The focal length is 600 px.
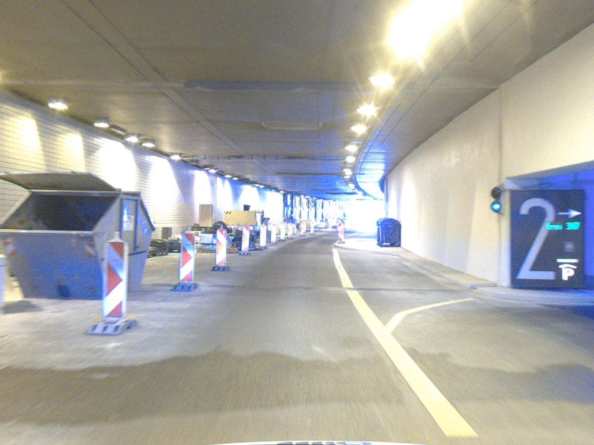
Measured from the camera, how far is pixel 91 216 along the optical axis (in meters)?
13.9

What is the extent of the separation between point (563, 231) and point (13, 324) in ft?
35.1

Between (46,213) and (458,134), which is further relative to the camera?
(458,134)

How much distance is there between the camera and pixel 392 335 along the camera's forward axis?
818 centimetres

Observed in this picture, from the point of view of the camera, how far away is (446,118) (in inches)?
699

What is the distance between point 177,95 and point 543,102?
27.8 feet

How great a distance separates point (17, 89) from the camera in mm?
14636

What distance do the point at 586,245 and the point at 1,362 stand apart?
11460 millimetres

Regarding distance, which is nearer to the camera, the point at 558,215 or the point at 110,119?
the point at 558,215

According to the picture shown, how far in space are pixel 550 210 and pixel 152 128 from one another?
13372 millimetres

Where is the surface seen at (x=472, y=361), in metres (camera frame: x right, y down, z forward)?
(1.98, 1.49, 6.76)

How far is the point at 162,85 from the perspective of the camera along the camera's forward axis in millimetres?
13813

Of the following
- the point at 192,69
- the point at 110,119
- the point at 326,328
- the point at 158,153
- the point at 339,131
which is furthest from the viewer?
the point at 158,153

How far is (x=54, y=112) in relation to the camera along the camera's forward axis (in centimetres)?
1695

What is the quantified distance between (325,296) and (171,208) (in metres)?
19.5

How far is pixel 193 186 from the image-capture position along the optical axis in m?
34.8

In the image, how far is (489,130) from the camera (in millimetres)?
14536

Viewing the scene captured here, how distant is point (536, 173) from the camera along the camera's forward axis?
38.9 ft

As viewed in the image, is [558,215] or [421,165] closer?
[558,215]

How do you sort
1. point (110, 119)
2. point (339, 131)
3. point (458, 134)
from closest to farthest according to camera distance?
point (458, 134) < point (110, 119) < point (339, 131)

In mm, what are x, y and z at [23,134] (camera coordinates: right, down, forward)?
(-7022, -2150, 15338)

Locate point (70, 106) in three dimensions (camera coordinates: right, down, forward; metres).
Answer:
(-6.35, -3.09, 16.73)

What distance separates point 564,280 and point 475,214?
3558mm
